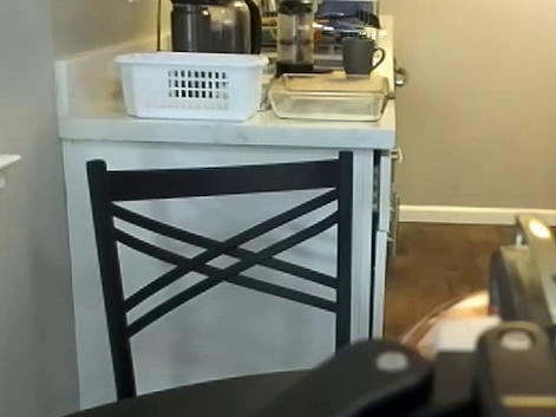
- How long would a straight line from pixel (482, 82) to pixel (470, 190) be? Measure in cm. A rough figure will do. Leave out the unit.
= 55
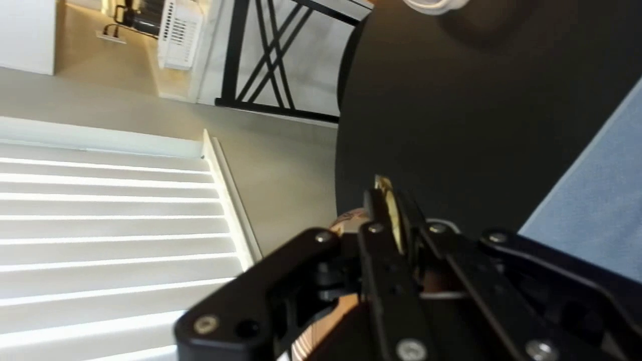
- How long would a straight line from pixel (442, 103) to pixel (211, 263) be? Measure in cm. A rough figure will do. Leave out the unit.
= 69
